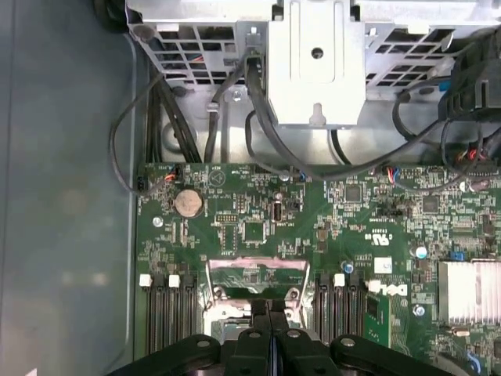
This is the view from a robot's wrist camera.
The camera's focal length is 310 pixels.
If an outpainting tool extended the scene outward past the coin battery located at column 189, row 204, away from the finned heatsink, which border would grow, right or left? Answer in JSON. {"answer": "left"}
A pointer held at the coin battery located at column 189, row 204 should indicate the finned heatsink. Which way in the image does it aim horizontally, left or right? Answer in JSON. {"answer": "right"}
